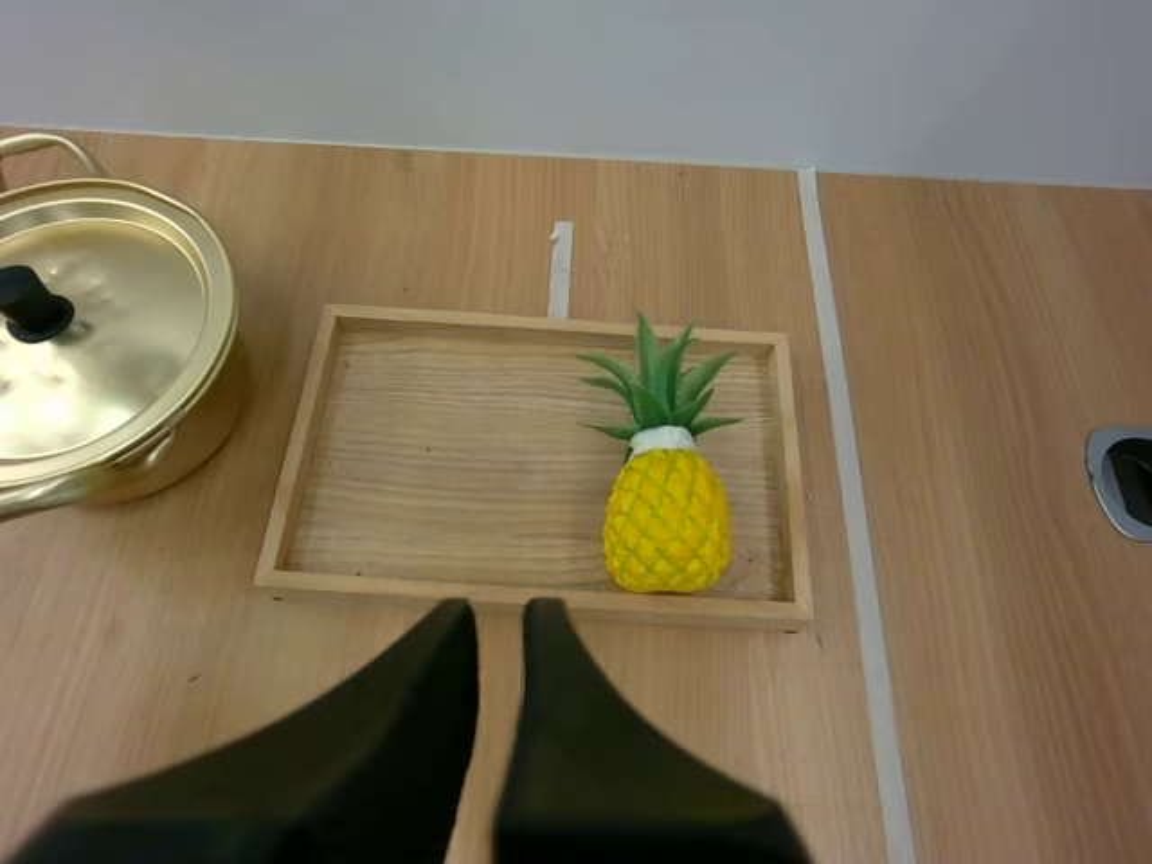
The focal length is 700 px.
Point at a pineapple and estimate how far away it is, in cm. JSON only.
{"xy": [666, 519], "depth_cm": 29.8}
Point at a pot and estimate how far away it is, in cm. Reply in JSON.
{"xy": [99, 344], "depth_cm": 31.4}
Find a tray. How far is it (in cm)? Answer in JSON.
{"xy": [452, 468], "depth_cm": 36.6}
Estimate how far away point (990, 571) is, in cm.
35.9
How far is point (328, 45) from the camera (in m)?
0.408
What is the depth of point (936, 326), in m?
0.423
